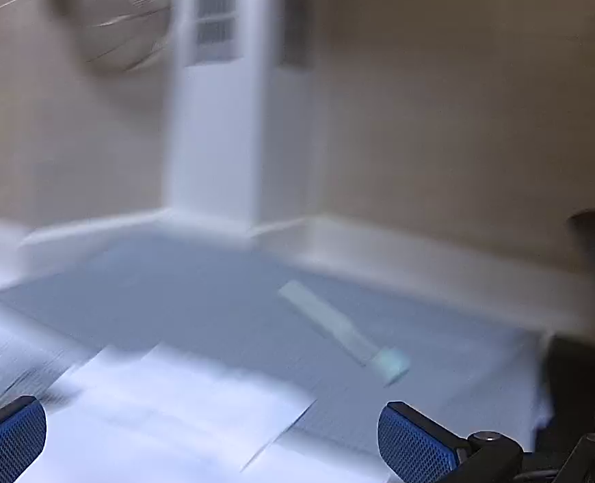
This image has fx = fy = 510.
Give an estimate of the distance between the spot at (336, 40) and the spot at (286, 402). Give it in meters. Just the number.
0.536
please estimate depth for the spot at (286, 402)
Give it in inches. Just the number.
13.3
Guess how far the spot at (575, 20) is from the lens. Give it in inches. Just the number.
20.7
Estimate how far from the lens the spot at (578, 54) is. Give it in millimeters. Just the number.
531
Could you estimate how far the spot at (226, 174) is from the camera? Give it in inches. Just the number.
25.6
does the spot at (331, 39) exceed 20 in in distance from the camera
yes
